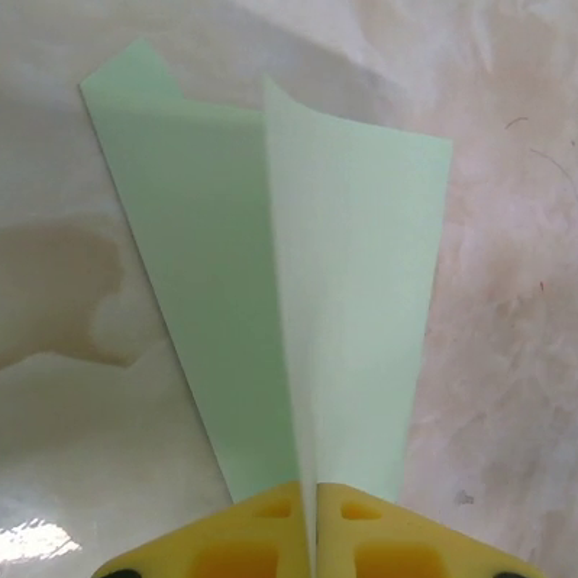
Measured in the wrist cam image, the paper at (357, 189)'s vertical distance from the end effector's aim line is 3.5 centimetres up.
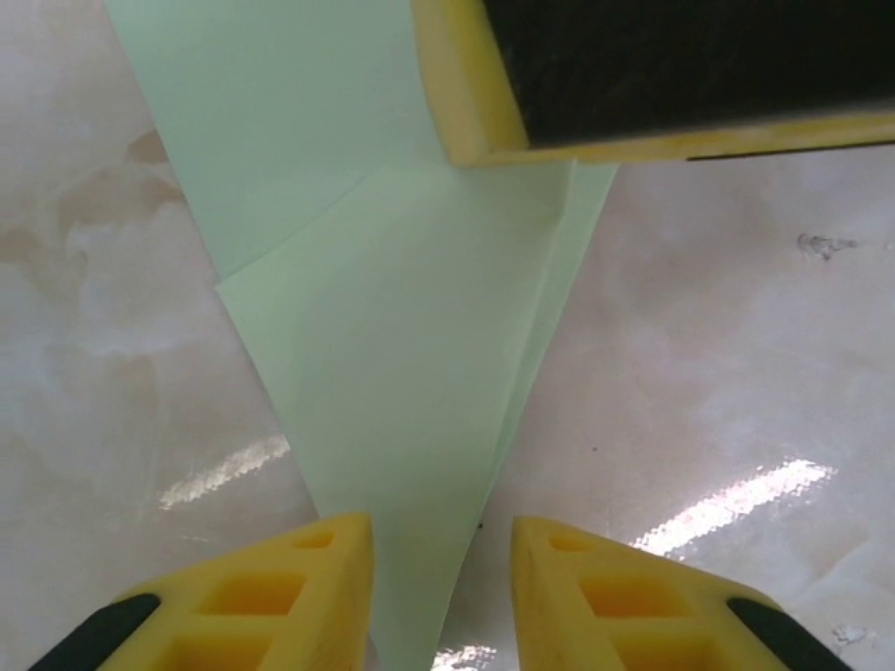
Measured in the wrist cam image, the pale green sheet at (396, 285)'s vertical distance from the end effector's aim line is 3.2 centimetres up.
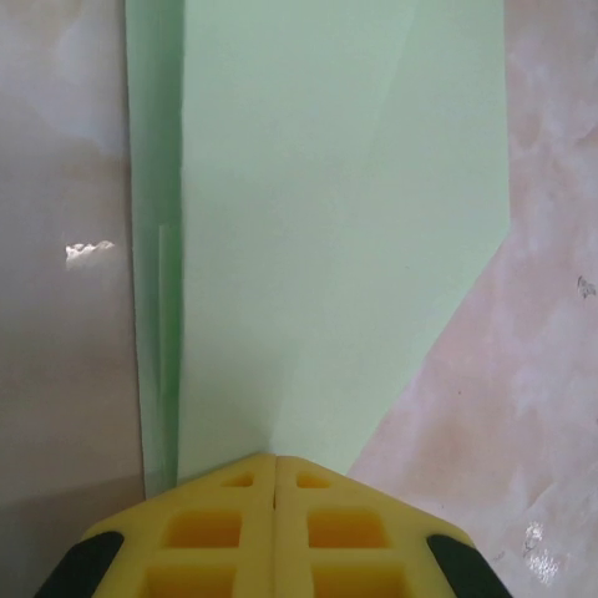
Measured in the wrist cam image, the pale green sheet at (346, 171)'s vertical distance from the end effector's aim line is 5.2 centimetres up.
